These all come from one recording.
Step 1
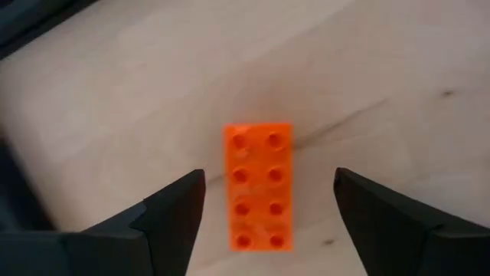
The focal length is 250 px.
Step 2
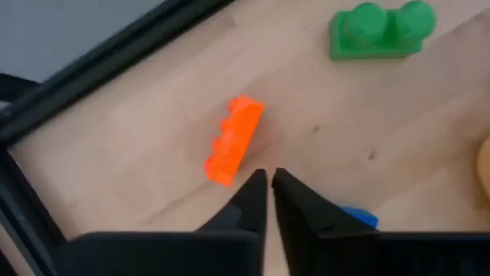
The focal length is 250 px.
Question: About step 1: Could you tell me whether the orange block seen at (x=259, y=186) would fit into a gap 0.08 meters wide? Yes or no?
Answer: yes

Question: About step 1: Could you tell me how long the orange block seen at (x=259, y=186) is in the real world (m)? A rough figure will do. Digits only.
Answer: 0.06

